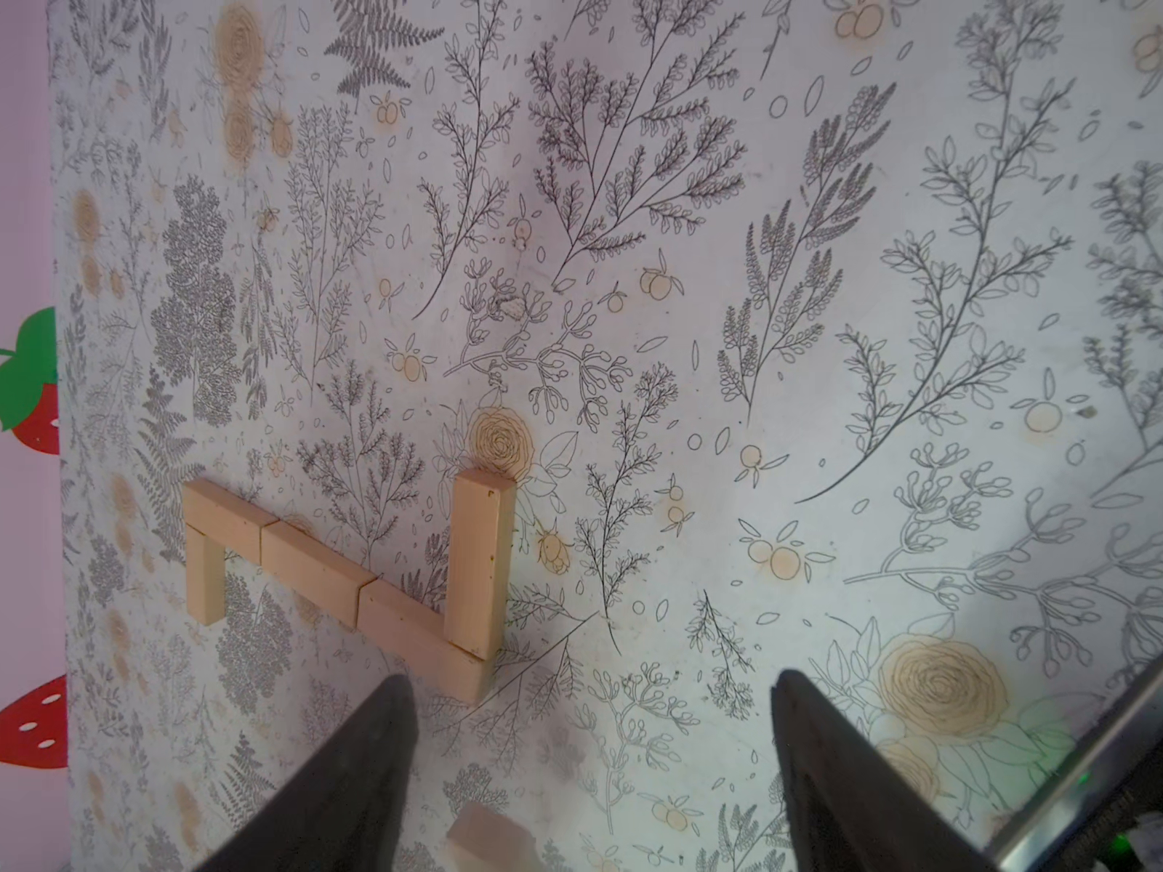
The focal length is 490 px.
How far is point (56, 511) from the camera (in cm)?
51.3
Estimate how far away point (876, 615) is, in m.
0.187
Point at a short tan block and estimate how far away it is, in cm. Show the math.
Pixel: (204, 552)
Edge pixels: (205, 535), (205, 625)
Span in pixels = 625 − 535 = 90 px
Real span ≈ 7.1 cm
Depth = focal length × real span ÷ span in pixels = 490 × 7.1 ÷ 90 = 38.7 cm
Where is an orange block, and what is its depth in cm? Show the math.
Pixel: (403, 628)
Edge pixels: (360, 596), (487, 686)
Span in pixels = √((487 − 360)² + (686 − 596)²) = 156 px
Real span ≈ 9.3 cm
Depth = focal length × real span ÷ span in pixels = 490 × 9.3 ÷ 156 = 29.2 cm
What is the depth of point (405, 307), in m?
0.259
